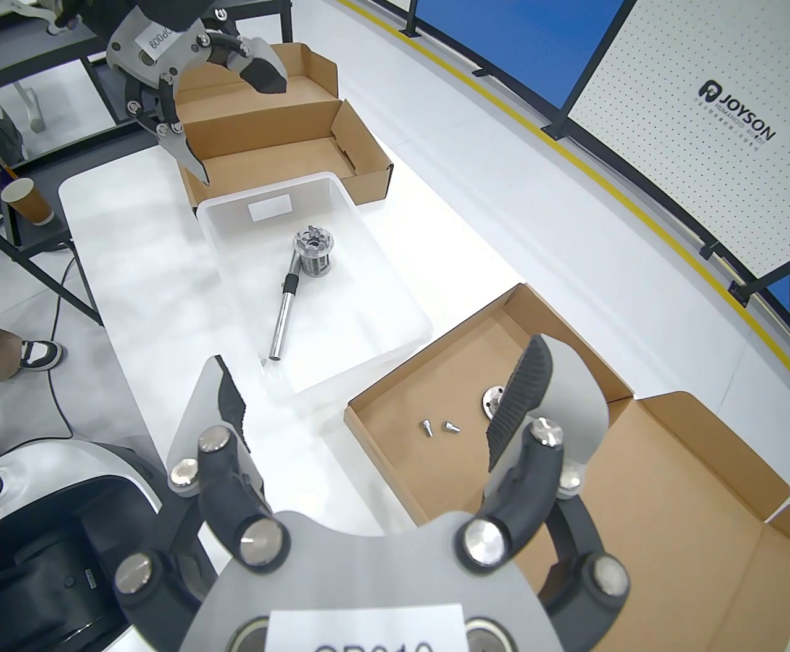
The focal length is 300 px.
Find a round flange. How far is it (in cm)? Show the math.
Location: (490, 395)
Opposite edges: (485, 417), (495, 385)
Span in the image = sqrt((495 - 485)^2 + (417 - 385)^2) = 34 px
Real span ≈ 4.5 cm
Distance from the camera = focal length * real span / span in the image = 300 * 4.5 / 34 = 39.7 cm
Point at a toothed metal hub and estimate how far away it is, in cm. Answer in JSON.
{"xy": [314, 248], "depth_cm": 41.7}
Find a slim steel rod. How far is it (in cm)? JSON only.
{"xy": [284, 315], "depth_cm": 41.6}
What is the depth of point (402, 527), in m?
0.323
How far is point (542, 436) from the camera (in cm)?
7.4
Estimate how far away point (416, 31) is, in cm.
216.0
